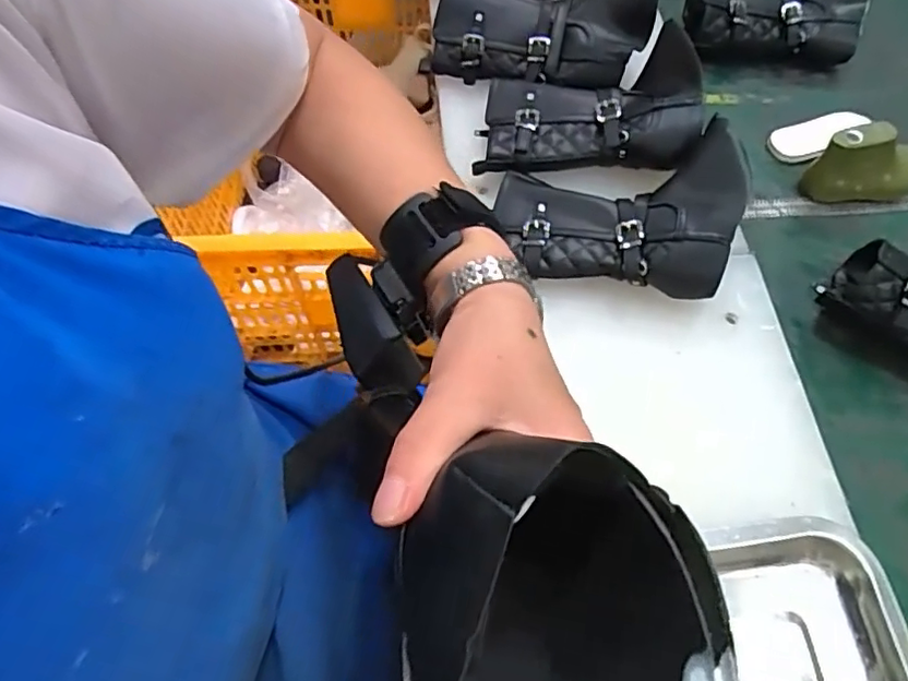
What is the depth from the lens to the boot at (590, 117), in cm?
54.0
